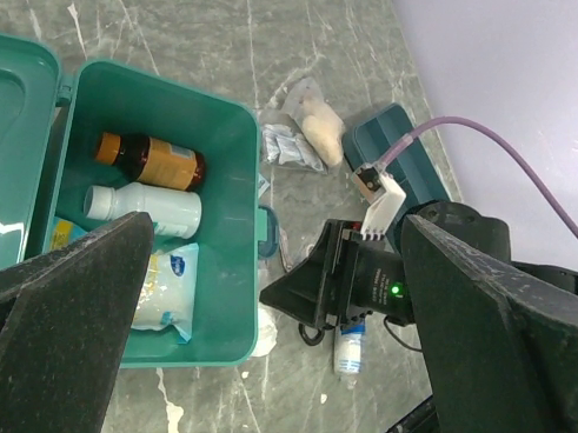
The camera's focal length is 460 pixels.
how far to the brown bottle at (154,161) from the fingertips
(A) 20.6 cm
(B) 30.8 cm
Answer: (B)
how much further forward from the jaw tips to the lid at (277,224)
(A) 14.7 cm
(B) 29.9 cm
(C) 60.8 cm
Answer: (A)
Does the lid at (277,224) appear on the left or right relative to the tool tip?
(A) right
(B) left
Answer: (B)
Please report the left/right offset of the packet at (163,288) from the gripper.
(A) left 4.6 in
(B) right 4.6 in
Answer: (A)
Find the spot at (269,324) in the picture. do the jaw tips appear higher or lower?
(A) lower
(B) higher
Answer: (B)
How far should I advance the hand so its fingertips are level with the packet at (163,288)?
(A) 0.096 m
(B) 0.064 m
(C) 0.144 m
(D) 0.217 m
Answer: (A)
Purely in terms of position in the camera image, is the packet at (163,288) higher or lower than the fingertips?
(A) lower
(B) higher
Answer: (A)
